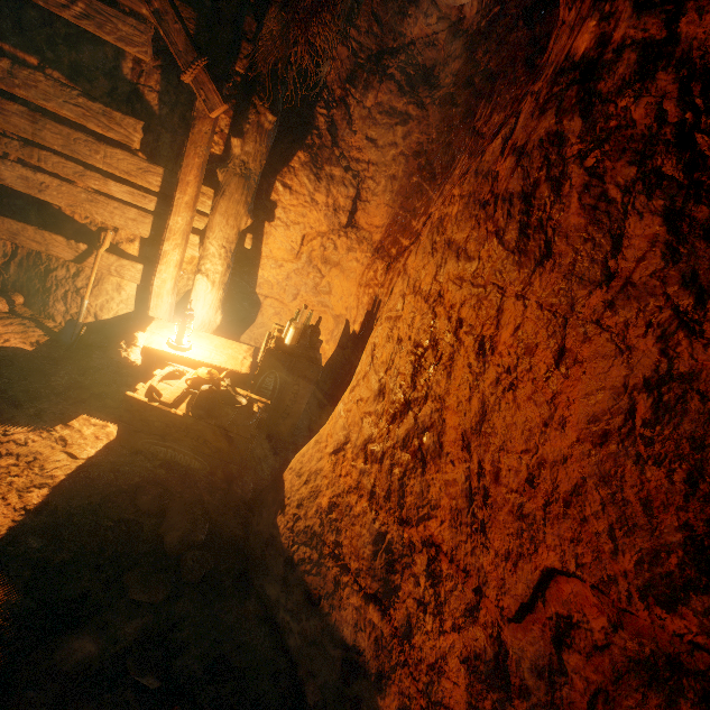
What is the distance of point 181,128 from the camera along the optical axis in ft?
11.6

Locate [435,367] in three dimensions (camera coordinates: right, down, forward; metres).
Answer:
(0.43, 0.07, 1.91)

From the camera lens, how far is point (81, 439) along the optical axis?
114 inches

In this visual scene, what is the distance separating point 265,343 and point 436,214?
218 centimetres

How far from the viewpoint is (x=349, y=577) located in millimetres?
2150

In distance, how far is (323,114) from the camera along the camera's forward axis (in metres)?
3.90

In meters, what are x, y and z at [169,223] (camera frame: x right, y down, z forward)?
(-1.82, -1.29, 3.55)

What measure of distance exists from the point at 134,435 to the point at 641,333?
3442 millimetres

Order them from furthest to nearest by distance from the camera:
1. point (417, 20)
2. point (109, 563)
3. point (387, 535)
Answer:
1. point (417, 20)
2. point (109, 563)
3. point (387, 535)

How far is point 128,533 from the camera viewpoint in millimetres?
2475

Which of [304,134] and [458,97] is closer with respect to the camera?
[458,97]

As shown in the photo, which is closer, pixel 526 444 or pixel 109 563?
pixel 526 444

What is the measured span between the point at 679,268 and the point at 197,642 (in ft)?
9.77

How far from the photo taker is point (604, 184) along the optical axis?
1.14m

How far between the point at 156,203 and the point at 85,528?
2.98m

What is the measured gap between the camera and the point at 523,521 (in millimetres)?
1287

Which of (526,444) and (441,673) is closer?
(526,444)

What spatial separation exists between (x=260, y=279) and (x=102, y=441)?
262cm

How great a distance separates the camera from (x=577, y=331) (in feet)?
3.86

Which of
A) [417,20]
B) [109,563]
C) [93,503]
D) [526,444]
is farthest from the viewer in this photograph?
[417,20]

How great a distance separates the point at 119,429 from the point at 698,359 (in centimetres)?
359

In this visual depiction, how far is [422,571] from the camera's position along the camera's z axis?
1.78 m

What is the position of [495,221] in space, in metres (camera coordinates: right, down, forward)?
(0.64, -0.61, 1.63)
